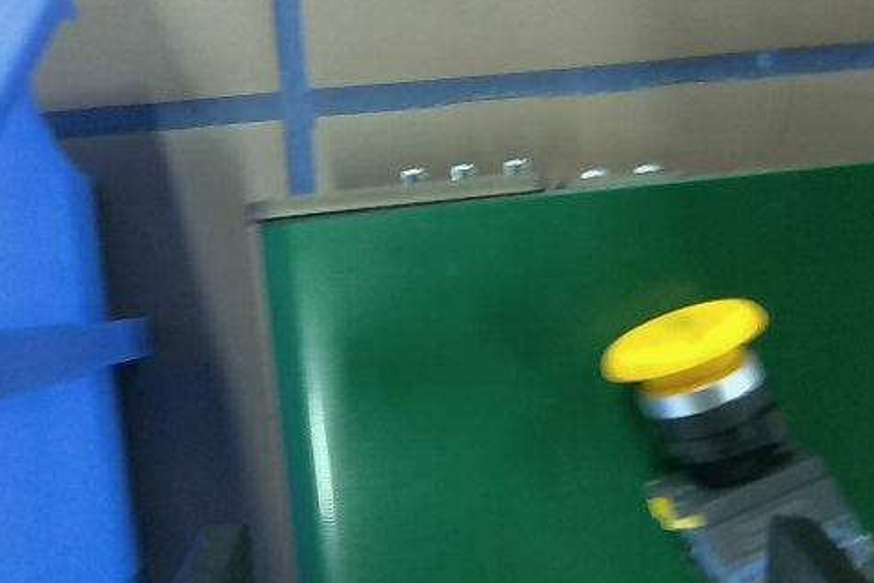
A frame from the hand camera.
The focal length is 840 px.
Input: How much should the hand move in the plane perpendicular to the gripper's axis to point right at the yellow button (m)? Number only. Count right and up as positive.
Output: (+0.049, +0.022)
Input: How far is the yellow button beyond where the jaws currently end, along the gripper axis (m)? Number only.
Output: 0.058
Input: Work out how far the gripper fingertips are from the green conveyor. In m, please. Number only.
Output: 0.060
